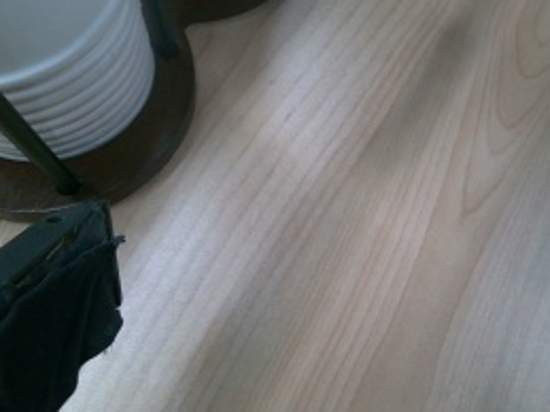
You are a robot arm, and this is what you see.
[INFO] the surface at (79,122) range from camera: 15.0 centimetres
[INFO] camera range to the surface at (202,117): 18.6 centimetres
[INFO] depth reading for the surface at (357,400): 15.2 centimetres
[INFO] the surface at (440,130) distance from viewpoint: 19.0 centimetres
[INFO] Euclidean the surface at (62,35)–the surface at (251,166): 7.9 centimetres
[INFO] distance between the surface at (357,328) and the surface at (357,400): 2.4 centimetres
